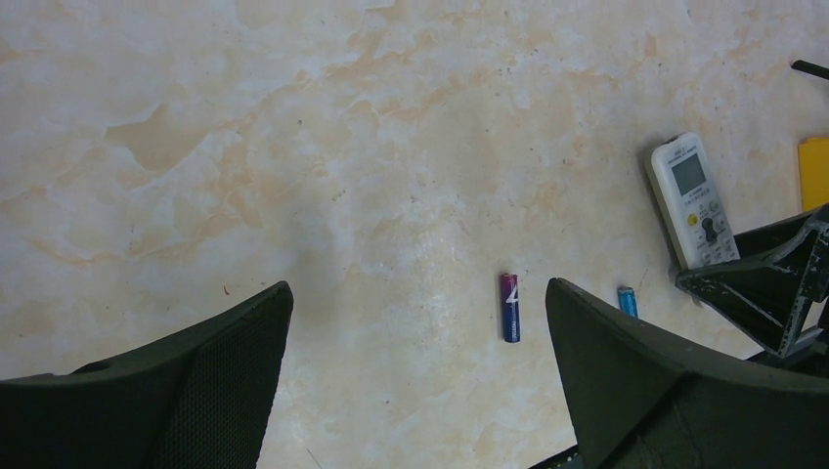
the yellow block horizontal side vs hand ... right
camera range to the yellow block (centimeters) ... 39.7
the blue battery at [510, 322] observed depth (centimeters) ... 27.0
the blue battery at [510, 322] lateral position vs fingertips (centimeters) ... 5.7 to the right
